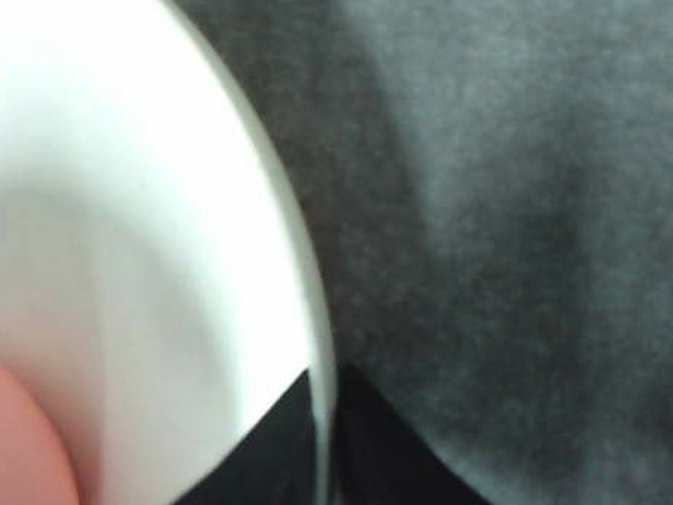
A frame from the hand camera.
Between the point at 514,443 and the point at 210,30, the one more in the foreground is the point at 514,443.
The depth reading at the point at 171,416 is 14.5 cm.
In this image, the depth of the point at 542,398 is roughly 10.8 cm.
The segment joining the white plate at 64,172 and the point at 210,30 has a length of 4.9 cm.
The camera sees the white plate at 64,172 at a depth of 15.3 cm.
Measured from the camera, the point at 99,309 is 15.4 cm away.
